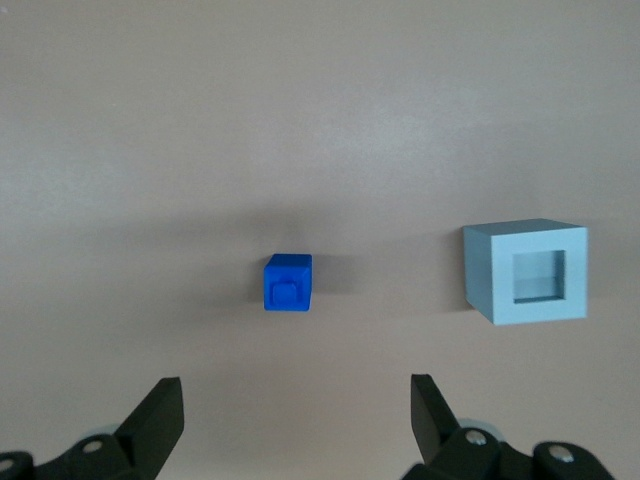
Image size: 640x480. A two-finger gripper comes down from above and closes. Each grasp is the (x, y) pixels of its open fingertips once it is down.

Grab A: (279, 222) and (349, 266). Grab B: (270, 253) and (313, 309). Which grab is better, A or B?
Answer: B

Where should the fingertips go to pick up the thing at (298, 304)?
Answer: [[257, 283], [321, 285]]

